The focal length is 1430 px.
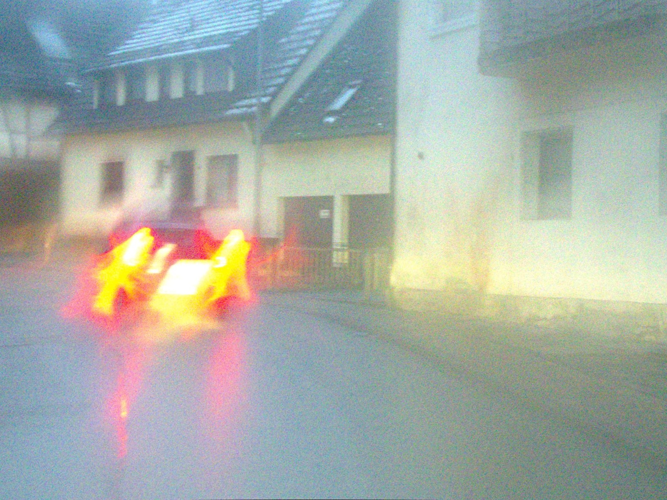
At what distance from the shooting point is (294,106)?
115ft

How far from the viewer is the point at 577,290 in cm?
1859

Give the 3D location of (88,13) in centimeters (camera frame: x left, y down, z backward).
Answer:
(856, -824, -4979)

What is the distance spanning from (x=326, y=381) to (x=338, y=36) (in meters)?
24.2

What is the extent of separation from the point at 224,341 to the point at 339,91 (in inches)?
625

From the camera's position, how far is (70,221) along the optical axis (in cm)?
4403

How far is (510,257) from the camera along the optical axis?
20.1 metres

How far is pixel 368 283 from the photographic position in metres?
29.6

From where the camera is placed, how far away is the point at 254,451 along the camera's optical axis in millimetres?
9381

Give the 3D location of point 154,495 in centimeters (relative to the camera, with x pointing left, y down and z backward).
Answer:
(98, 134, -785)

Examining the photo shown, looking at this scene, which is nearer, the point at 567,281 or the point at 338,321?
the point at 567,281

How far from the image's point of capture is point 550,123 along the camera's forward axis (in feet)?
63.3

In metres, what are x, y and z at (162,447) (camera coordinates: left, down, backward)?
(1.12, 1.29, -9.37)

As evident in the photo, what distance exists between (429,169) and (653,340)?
21.1 ft

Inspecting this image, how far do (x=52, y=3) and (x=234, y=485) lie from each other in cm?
4224

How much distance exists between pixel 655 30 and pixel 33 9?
35044mm

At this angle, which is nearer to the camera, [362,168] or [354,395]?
[354,395]

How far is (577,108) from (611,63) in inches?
54.4

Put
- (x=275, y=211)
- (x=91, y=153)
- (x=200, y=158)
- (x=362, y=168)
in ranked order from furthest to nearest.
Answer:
(x=91, y=153) → (x=200, y=158) → (x=275, y=211) → (x=362, y=168)

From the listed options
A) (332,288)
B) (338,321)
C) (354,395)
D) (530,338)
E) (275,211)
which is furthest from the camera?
(275,211)

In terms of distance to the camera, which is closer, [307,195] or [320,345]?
[320,345]

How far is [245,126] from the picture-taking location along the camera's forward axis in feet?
120

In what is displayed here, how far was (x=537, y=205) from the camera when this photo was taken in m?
19.8
